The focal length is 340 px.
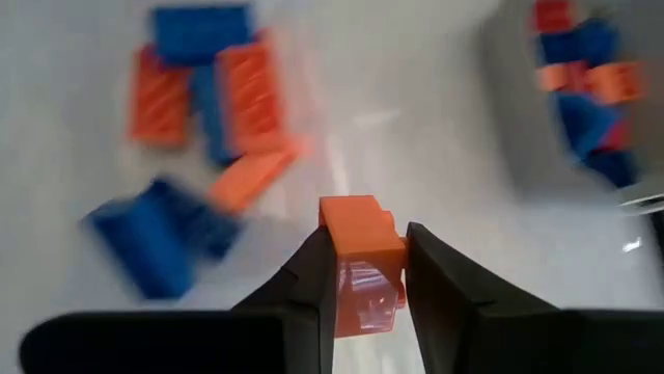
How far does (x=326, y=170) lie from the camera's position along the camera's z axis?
261 mm

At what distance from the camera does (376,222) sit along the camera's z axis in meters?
0.103

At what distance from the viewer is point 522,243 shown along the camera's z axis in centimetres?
28.5

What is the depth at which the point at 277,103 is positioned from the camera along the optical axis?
0.681 feet

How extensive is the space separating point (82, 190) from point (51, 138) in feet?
0.137

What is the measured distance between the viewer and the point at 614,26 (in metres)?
0.304

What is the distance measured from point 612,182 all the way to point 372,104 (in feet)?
0.670

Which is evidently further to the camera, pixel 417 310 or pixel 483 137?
pixel 483 137

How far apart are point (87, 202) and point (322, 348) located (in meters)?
0.228

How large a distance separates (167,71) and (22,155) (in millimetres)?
115

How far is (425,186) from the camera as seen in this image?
0.902 ft

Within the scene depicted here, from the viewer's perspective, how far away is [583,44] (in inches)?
11.51

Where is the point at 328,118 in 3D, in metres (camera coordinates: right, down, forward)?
(-0.004, -0.055, 0.267)

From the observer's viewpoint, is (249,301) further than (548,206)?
No

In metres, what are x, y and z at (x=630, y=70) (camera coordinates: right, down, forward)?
(0.264, -0.104, 0.296)

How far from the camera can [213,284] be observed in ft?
0.771

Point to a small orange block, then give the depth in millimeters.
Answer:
(357,241), 93 millimeters
